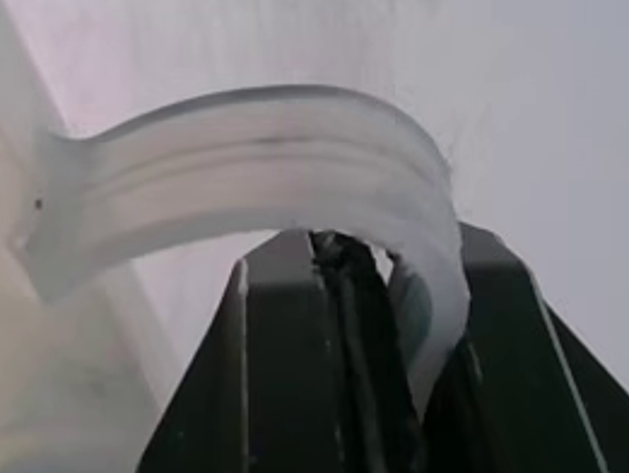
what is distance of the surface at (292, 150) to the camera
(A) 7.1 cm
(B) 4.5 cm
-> A
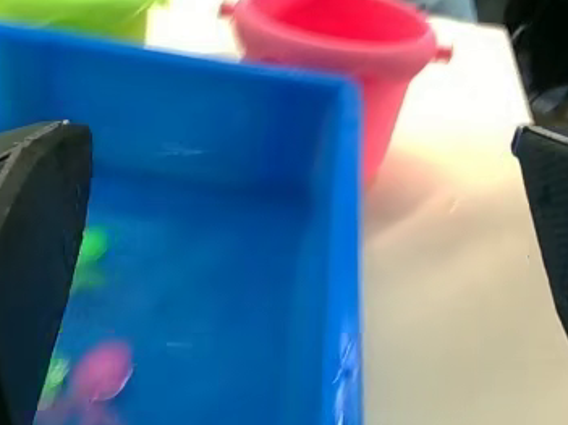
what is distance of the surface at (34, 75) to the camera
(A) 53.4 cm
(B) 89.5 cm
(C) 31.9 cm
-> C
